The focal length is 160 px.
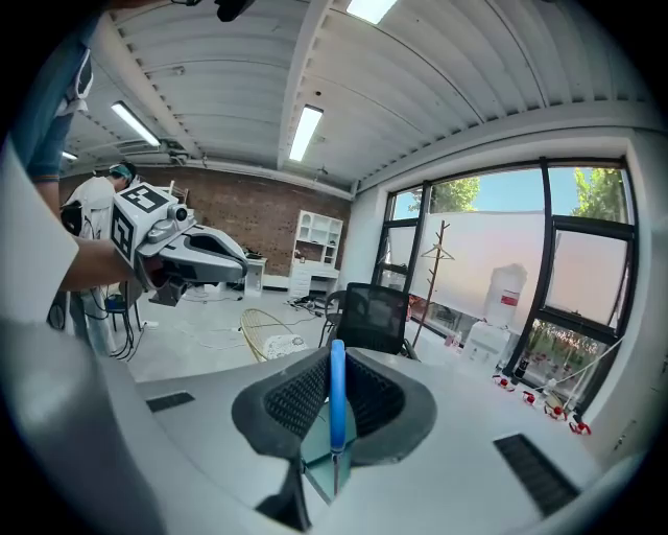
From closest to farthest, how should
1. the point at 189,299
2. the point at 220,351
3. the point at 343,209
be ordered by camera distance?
1. the point at 220,351
2. the point at 189,299
3. the point at 343,209

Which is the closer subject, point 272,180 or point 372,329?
point 372,329

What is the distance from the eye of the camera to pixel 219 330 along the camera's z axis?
5.962 ft

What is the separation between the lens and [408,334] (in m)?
2.139

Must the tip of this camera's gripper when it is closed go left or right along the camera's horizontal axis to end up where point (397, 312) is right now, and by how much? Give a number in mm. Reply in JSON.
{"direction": "right", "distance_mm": 510}

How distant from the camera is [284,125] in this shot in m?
1.791

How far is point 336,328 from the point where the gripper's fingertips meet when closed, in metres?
1.175

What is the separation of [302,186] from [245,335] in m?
3.960

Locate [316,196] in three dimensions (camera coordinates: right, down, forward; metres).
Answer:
(-0.494, -1.952, 3.986)

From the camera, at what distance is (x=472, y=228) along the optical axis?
176.5cm

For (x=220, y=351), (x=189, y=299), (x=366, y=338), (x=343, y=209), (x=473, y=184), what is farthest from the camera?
(x=343, y=209)

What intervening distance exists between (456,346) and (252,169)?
489.8 cm

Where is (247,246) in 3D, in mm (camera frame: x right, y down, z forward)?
(-2191, -598, 3646)

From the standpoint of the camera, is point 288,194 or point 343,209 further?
point 343,209

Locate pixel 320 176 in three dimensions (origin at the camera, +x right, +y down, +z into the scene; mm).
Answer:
(-380, -2503, 3839)

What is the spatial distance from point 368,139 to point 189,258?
3.037 m

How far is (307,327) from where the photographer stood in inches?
98.10

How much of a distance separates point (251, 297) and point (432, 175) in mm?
4262

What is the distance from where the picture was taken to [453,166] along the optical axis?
1775mm

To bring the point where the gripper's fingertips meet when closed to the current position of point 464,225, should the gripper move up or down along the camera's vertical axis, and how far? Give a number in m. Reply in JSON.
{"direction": "up", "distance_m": 0.703}

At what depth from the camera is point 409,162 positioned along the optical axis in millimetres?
2315

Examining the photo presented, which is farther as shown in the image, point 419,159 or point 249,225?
point 249,225

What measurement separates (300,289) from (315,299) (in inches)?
17.18

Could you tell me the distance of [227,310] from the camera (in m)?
2.376

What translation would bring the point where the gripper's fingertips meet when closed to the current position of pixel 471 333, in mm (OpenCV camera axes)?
(1199, 508, 967)

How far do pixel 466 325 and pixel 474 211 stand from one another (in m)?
1.598

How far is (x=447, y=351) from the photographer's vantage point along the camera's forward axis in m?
1.551
